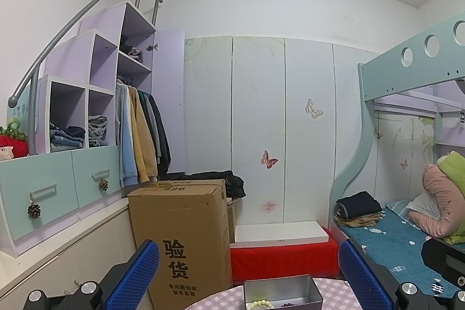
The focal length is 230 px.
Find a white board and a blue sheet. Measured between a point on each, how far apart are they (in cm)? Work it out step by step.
White board: pixel (258, 109), depth: about 161.7 cm
Blue sheet: pixel (394, 244), depth: about 115.4 cm
Difference in the image plane: about 123.9 cm
Depth difference = 161.7 - 115.4 = 46.3 cm
Distance = sqrt(difference in the image plane^2 + depth difference^2) = sqrt(123.9^2 + 46.3^2) = 132.3 cm
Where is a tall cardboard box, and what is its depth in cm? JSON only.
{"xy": [184, 216], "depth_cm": 96.8}
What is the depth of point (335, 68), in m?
1.56
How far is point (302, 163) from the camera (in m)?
1.69
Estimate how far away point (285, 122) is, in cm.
163.6
